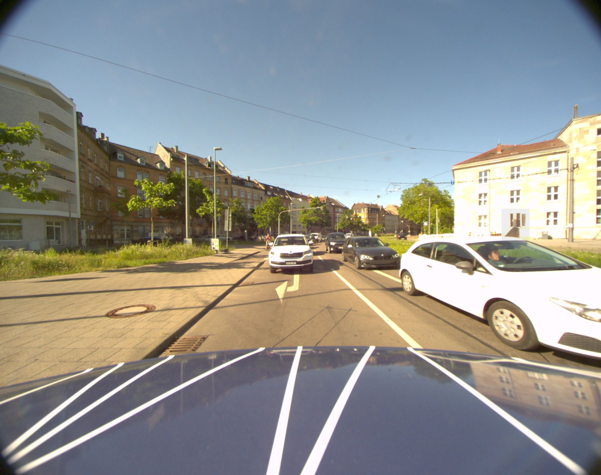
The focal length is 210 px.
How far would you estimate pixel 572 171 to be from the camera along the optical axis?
2773cm

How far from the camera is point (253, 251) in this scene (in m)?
21.8

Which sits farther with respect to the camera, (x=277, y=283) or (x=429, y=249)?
(x=277, y=283)

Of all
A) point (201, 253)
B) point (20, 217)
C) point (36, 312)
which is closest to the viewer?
point (36, 312)

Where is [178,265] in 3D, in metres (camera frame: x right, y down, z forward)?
(-6.44, 1.47, 11.24)

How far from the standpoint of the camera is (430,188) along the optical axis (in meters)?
59.3

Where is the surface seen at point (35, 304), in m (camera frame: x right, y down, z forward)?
(-6.08, 1.54, 4.88)

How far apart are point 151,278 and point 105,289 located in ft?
5.63

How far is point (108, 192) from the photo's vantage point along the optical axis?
115 ft

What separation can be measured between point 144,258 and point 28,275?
5.04 meters

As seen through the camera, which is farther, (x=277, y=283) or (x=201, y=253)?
(x=201, y=253)

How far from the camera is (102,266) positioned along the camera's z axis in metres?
9.74

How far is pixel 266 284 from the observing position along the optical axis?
755 centimetres

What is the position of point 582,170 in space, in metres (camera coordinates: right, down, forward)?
(35.70, -8.52, 27.20)

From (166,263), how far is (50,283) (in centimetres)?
475

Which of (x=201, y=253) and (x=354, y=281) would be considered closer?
(x=354, y=281)

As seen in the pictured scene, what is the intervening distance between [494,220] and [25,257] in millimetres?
48073

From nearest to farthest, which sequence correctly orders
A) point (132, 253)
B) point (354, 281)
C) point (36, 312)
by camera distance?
point (36, 312) → point (354, 281) → point (132, 253)

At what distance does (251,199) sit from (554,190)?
63094 mm

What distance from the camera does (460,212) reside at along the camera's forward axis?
3599 centimetres

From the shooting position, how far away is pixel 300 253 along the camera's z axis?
8.66 m

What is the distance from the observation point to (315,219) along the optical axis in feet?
201

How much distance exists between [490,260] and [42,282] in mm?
12515
